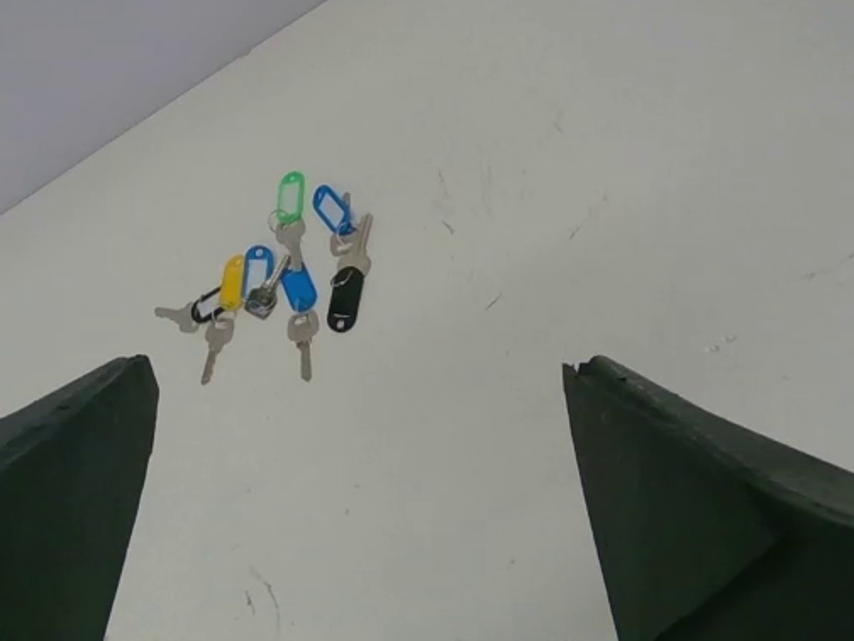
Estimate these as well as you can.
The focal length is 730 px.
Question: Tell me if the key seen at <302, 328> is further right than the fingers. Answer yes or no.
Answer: no

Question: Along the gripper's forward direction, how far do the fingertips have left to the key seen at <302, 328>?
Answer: Something like 22.8 centimeters.

